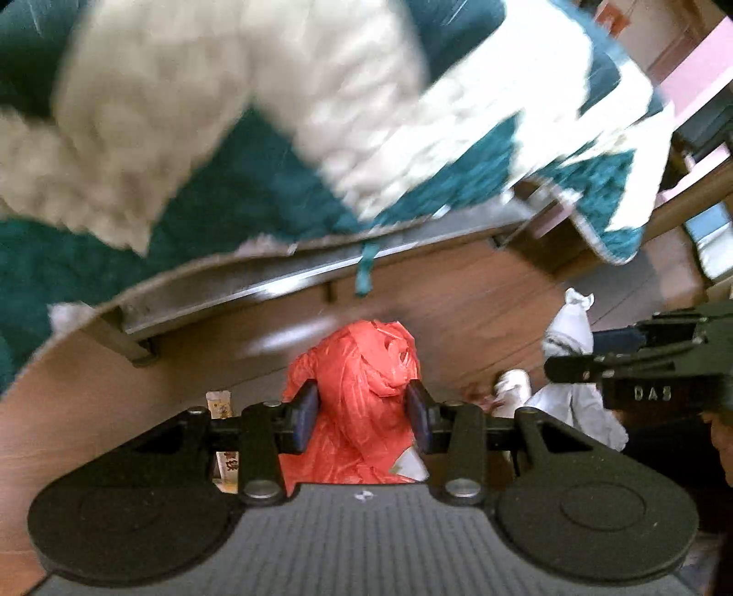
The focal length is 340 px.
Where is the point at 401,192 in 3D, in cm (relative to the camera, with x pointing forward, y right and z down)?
(21.0, 2.4, -7.3)

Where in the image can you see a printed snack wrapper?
[219, 404]

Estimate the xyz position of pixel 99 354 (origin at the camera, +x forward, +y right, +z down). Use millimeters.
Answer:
(339, -335, 60)

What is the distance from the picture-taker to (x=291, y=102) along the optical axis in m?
0.12

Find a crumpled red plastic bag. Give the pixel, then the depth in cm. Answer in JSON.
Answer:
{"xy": [362, 367], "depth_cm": 14.2}

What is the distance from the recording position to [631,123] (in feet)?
0.77

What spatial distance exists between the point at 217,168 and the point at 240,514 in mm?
134

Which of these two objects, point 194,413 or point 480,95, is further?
point 480,95

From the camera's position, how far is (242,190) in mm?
152

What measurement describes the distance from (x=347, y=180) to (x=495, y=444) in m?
0.15

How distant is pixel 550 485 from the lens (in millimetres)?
56

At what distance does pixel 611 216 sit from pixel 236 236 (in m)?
0.47

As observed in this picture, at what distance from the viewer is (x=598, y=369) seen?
158mm

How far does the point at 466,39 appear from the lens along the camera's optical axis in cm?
11.4

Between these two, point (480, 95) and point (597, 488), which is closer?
point (597, 488)

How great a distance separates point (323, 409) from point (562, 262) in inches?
24.90

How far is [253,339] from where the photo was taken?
0.41m

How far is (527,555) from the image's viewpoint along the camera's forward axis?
40 mm

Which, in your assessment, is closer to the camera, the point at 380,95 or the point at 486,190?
the point at 380,95
